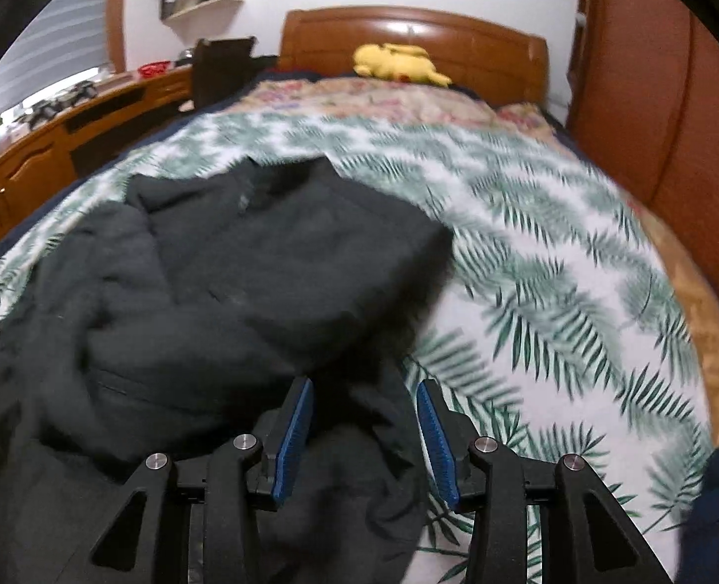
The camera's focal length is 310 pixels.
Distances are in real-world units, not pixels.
Operator: Could you work out the distance between the spot at pixel (244,95) and the spot at pixel (593,150)? Roughly is fine.
Robot: 149 cm.
Operator: Work out how far the spot at pixel (116,247) is from the camera's viewpoint. Roughly is fine.
Robot: 26 cm.
Operator: I'd like the distance from the camera to the spot at pixel (369,358). Roughly is fine.
Robot: 19 cm.
Operator: Find the distance between the spot at pixel (369,358) and the spot at pixel (355,192). Roughly is fine.
Robot: 23 cm.
Operator: Answer this for the image: the spot at pixel (593,150) closer to the camera than the spot at pixel (384,210)? Yes or no?
Robot: No.
